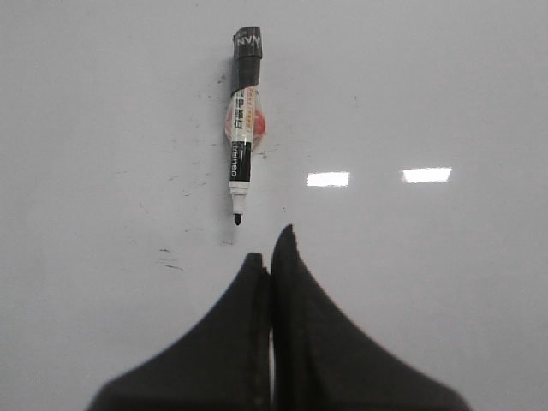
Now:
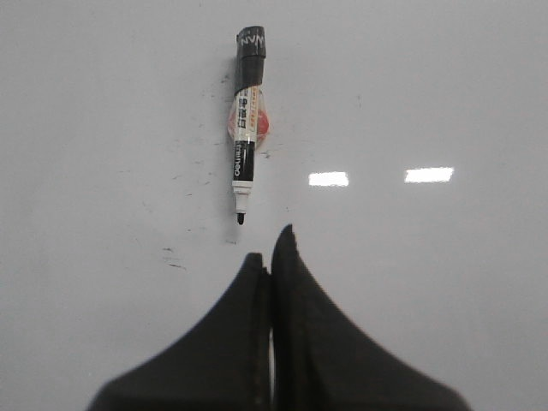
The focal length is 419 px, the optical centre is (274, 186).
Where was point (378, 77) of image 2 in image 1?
[375, 77]
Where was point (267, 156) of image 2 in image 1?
[264, 156]
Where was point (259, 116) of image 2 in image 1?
[256, 116]
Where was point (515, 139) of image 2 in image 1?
[513, 138]
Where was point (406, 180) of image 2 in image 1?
[402, 180]
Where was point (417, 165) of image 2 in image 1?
[414, 166]
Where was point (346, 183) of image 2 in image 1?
[344, 183]
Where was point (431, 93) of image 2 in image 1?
[428, 93]
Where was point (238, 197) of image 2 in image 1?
[235, 198]
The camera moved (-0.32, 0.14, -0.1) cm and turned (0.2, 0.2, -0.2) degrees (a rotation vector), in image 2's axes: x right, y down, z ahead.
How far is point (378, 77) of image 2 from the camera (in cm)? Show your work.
In image 1: (375, 77)
Lens distortion: small
Without the rotation = (375, 77) rotated by (-0.2, -0.2, 0.2) degrees = (374, 79)
Disparity in x = 374 - 378 = -4 px, too small to triangulate
Depth by eye ~ 32.1 cm
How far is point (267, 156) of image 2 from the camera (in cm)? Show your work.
In image 1: (264, 156)
Lens distortion: small
Without the rotation = (264, 156) rotated by (-0.2, -0.2, 0.2) degrees = (263, 157)
Disparity in x = 263 - 267 = -4 px, too small to triangulate
Depth by eye ~ 31.7 cm
